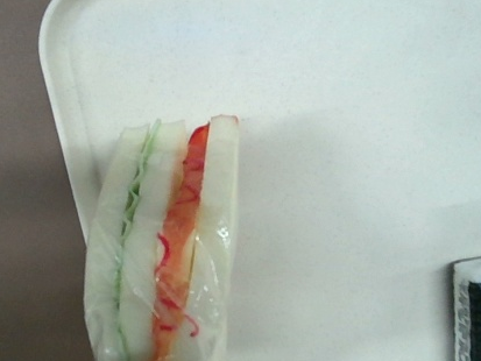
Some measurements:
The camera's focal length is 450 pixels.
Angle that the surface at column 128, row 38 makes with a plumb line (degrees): 89 deg
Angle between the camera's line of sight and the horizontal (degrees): 78 deg
